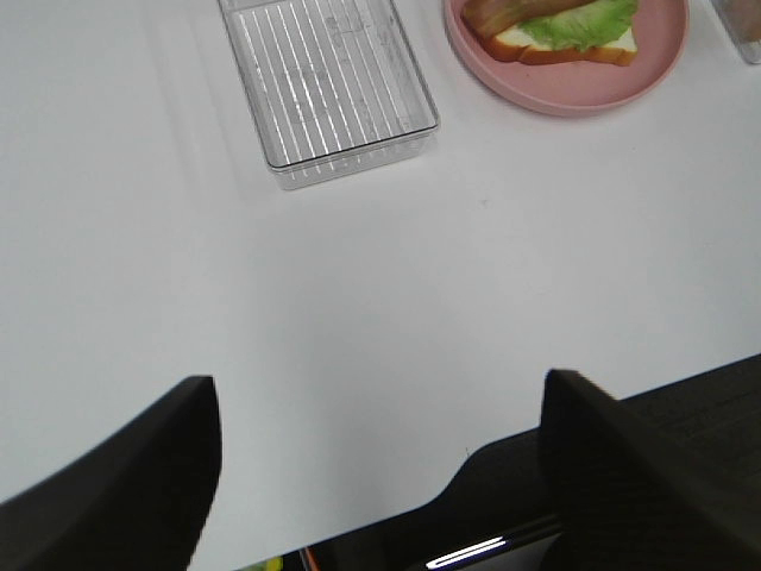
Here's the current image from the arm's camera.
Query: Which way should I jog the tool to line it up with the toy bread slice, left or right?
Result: right
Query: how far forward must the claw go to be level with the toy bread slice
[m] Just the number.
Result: 0.419
